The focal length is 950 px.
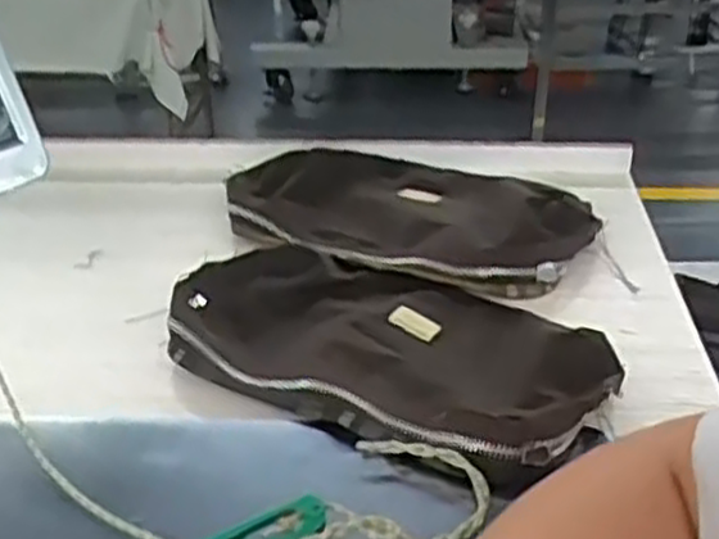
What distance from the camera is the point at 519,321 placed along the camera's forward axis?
55.9cm

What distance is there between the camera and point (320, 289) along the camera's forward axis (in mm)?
591

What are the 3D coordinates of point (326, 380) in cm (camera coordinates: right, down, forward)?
(-1.7, 5.7, 48.5)

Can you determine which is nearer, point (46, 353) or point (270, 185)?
point (46, 353)

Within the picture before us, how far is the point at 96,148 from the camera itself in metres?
0.791

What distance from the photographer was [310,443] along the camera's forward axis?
0.468m

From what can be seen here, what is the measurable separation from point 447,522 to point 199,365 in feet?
0.539

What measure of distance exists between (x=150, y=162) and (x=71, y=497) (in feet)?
1.300

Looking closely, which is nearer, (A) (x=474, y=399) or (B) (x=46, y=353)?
(A) (x=474, y=399)

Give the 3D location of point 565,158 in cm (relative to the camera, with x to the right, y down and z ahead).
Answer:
(16.1, -8.7, 73.7)

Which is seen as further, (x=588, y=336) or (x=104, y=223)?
(x=104, y=223)

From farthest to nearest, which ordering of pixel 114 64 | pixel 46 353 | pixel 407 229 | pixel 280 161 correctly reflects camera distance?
pixel 114 64 > pixel 280 161 > pixel 407 229 > pixel 46 353

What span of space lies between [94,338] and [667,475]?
1.209 feet

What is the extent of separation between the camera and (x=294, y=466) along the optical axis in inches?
18.34

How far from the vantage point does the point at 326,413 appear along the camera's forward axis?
0.470 metres

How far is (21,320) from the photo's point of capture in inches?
23.23

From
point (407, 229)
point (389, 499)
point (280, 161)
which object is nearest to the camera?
point (389, 499)

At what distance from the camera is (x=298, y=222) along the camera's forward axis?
65.9 centimetres

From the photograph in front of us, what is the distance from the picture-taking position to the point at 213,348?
0.524 m

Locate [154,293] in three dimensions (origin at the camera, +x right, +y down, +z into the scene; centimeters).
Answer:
(-12.7, 1.5, 59.4)

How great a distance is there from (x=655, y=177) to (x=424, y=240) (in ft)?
7.811

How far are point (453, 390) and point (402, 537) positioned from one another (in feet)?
0.357

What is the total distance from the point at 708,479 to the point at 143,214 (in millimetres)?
503
